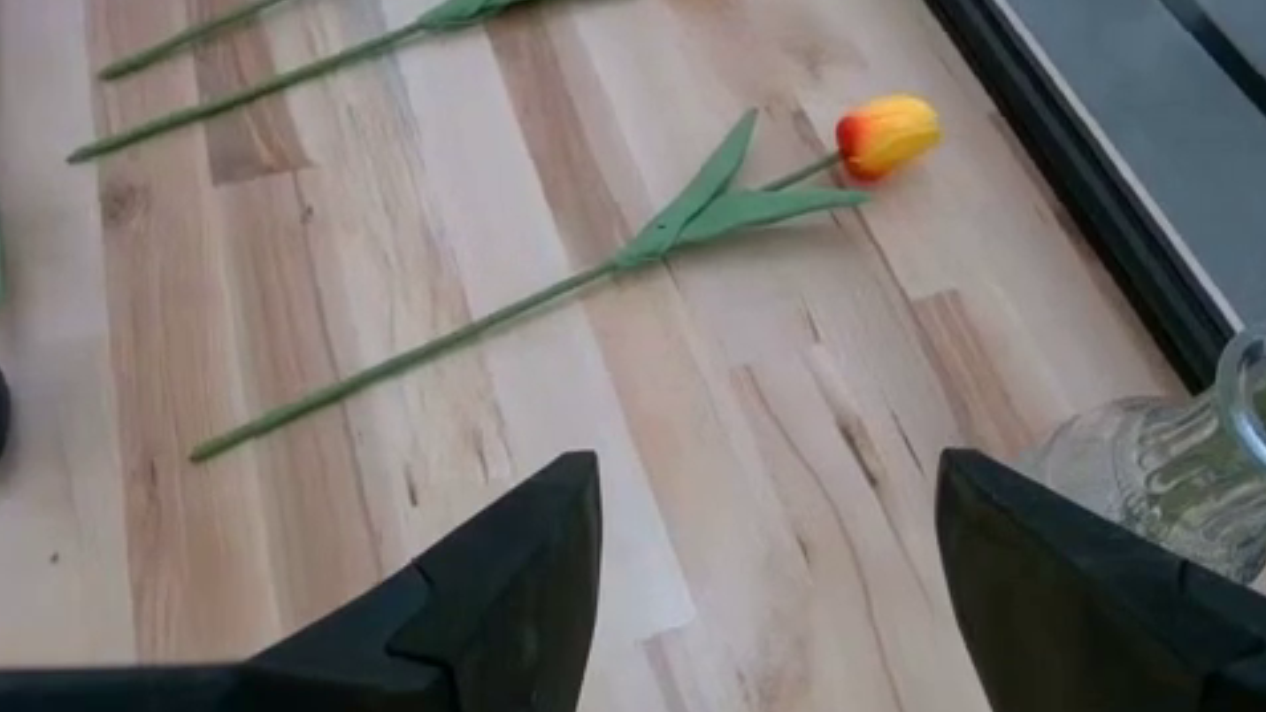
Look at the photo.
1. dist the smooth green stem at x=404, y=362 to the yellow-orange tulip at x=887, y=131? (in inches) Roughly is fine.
9 in
